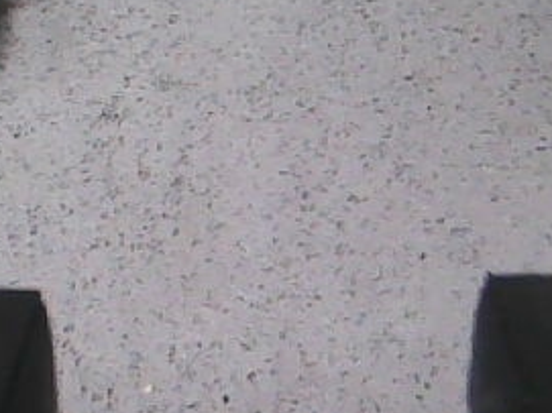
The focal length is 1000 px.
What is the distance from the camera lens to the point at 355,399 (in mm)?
293

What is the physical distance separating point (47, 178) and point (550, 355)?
249 mm

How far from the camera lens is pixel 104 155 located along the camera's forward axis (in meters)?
0.330

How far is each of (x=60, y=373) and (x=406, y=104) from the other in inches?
5.65

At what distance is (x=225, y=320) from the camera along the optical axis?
0.994 feet

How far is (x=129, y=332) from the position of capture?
0.300 m

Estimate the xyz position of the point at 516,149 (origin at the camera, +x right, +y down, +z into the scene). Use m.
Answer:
(0.080, -0.019, 0.336)

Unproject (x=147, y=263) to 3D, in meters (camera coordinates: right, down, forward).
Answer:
(-0.039, 0.017, 0.311)

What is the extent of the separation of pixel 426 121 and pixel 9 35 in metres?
0.151

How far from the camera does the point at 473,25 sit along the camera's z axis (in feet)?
1.187

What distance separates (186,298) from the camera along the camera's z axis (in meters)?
0.306

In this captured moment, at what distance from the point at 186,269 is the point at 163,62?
0.264 ft

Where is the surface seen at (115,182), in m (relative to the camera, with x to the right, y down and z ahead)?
(-0.052, -0.008, 0.325)

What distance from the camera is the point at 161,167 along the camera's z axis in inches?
12.92

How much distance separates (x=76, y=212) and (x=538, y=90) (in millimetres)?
162

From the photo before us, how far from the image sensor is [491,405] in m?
0.105

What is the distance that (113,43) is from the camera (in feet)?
1.156

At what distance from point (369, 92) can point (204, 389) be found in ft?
0.385
